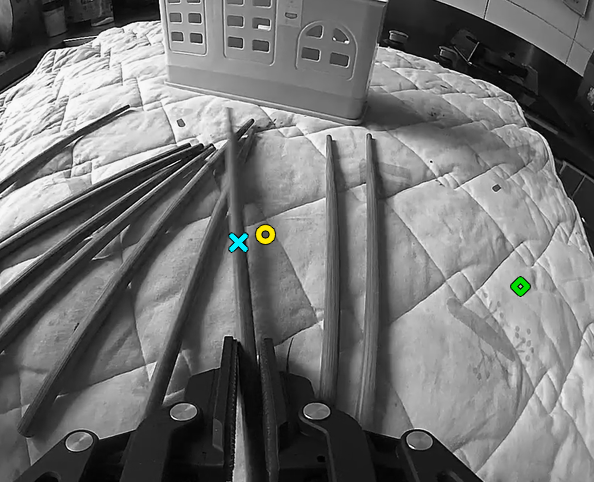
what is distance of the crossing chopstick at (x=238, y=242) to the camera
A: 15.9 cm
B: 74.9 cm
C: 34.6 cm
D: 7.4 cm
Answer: A: 15.9 cm
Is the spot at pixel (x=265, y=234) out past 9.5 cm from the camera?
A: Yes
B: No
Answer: A: Yes
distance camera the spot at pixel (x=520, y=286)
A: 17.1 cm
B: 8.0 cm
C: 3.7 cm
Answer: A: 17.1 cm
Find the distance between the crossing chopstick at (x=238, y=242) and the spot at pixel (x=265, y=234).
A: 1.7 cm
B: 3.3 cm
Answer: A: 1.7 cm
